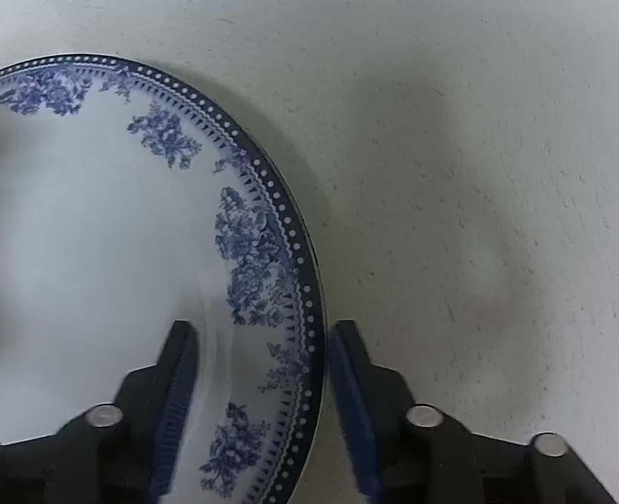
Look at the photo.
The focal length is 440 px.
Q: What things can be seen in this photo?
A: A white plate with a blue floral border, a pale speckled surface, and two dark gripper fingers.
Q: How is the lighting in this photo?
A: The lighting is fairly dim, with soft shadows on the surface.
Q: Can you tell me which is farther away, the spot at (x=334, y=185) or the spot at (x=197, y=487)? Format: JSON
A: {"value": "spot at (x=334, y=185)"}
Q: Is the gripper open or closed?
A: It is open.
Q: How far off is the spot at (x=334, y=471) from whoever took this picture in millimetres? A rough figure will do. Format: JSON
A: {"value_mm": 141}
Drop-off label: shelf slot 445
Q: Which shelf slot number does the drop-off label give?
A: Slot 445
Q: Which sits closer to the camera, the spot at (x=330, y=295) or the white counter at pixel (x=471, y=80), in this frame? Format: JSON
A: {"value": "spot at (x=330, y=295)"}
